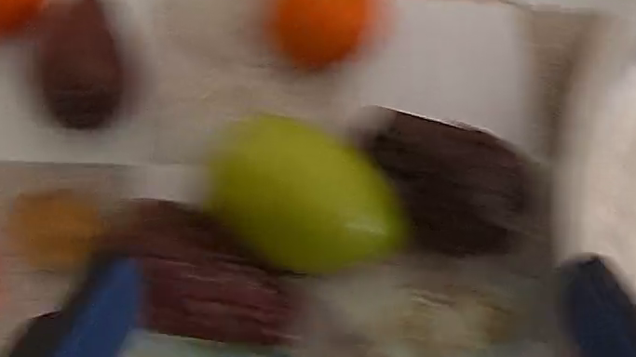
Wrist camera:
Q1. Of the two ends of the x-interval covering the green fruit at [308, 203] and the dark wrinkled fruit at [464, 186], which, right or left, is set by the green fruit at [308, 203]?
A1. Left.

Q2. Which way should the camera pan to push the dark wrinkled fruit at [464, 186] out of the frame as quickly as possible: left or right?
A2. Left.

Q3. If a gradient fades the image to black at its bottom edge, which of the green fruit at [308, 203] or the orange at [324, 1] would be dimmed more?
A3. The green fruit.

